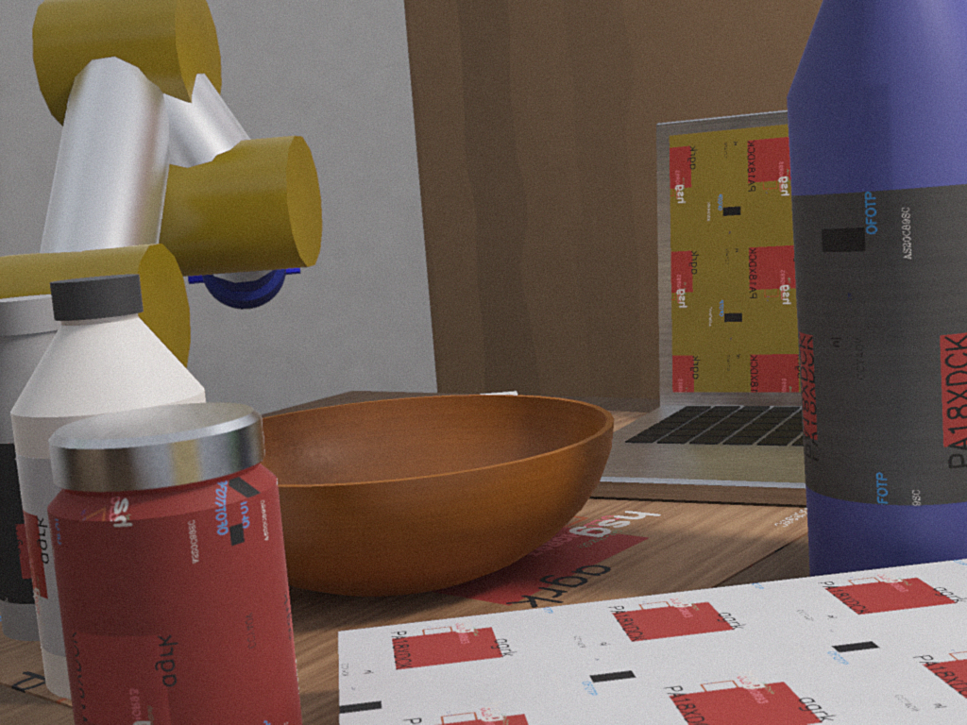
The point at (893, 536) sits 453 millimetres from the camera.
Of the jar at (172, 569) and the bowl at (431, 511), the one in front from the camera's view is the jar.
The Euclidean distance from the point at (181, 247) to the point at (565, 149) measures 405 millimetres.
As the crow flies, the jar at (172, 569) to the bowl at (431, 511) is 155 millimetres.
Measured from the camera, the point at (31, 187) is 2870 millimetres away.
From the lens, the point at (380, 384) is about 3376 millimetres away.
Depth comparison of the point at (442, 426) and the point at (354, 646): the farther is the point at (442, 426).
